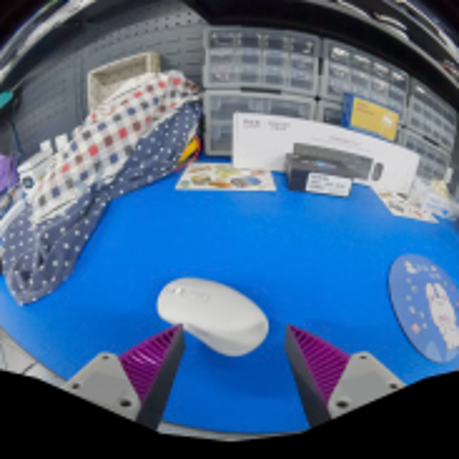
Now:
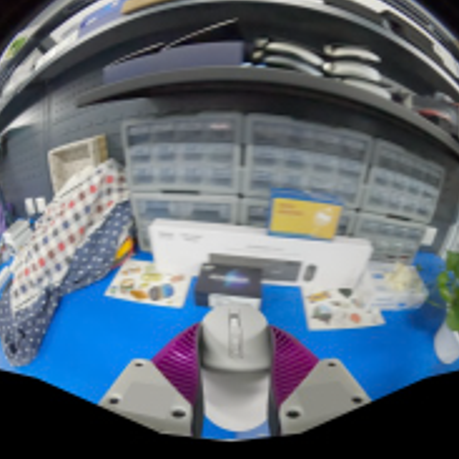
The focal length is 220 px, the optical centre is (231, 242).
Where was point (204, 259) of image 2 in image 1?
[288, 150]
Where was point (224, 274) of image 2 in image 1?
[313, 161]
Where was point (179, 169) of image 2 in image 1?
[262, 70]
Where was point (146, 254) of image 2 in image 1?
[212, 158]
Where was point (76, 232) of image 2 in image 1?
[142, 120]
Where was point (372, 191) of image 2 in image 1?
[412, 114]
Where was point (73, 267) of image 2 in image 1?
[134, 159]
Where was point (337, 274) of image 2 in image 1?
[397, 176]
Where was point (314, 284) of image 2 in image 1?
[380, 184]
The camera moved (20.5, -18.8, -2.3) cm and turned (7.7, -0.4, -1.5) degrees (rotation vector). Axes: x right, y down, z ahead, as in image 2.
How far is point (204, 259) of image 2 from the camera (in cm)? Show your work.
In image 1: (288, 150)
Lens distortion: too large to triangulate
Estimated depth ≈ 51.7 cm
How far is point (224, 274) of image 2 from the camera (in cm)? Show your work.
In image 1: (313, 161)
Lens distortion: too large to triangulate
Estimated depth ≈ 48.7 cm
